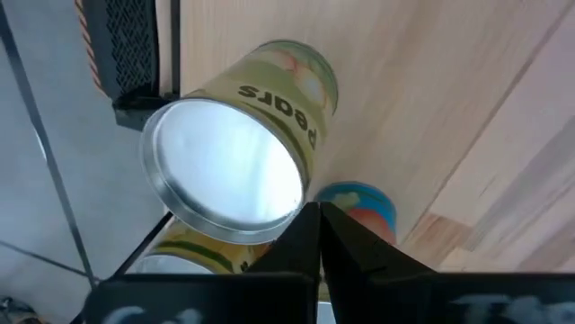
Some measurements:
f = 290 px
Camera distance of the surface at (24, 39)? Answer in cm. Tell me briefly.
Answer: 134.3 cm.
Can you tell how far the surface at (21, 262) is from the camera? Answer in cm. Tell me briefly.
Answer: Depth: 265.2 cm.
Distance, the surface at (368, 79) to the surface at (21, 262)? Answer in cm. Tell me briefly.
Answer: Somewhere around 365.8 cm.
Distance of the surface at (354, 197) from the lens? Answer in cm. Tell me briefly.
Answer: Looks like 20.6 cm.
I'm wondering how far the surface at (39, 261) is from the surface at (24, 39). Answer in cm. Tell me briefly.
Answer: That's roughly 212.2 cm.
Is the surface at (466, 124) at less than 10 cm from the camera? Yes or no?
Answer: No
Estimate the real-world distance between the surface at (354, 197) and the surface at (466, 124). Answer in cm. Tell me briefly.
Answer: They're about 8.4 cm apart.
